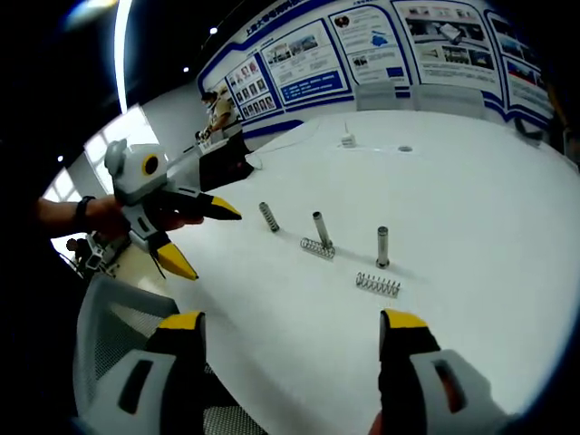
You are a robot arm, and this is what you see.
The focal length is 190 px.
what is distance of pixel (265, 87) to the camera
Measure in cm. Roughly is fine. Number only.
244
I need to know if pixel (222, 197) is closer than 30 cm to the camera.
no
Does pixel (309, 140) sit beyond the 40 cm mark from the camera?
yes
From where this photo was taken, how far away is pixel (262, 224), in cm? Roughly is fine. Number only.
37
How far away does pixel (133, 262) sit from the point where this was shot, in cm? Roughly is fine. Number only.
227
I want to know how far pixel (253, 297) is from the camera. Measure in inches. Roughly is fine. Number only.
9
